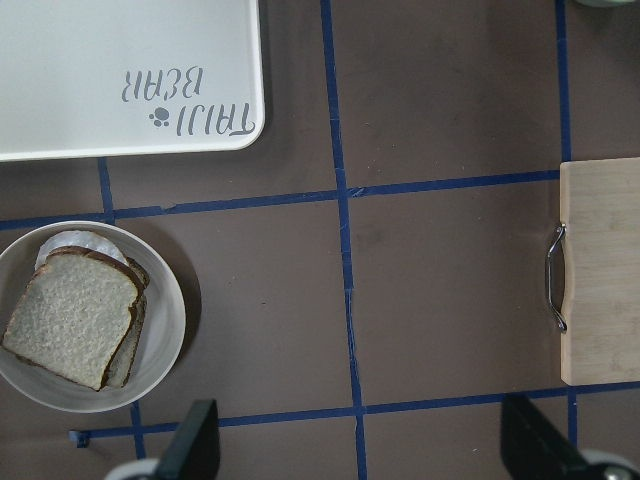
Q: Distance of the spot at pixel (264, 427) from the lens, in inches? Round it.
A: 20 inches.
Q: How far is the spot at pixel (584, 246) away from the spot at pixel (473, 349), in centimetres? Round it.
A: Estimated: 16 centimetres.
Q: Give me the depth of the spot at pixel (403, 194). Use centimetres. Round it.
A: Approximately 48 centimetres.
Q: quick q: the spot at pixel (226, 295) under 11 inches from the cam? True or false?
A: False
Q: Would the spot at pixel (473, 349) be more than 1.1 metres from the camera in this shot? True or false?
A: False
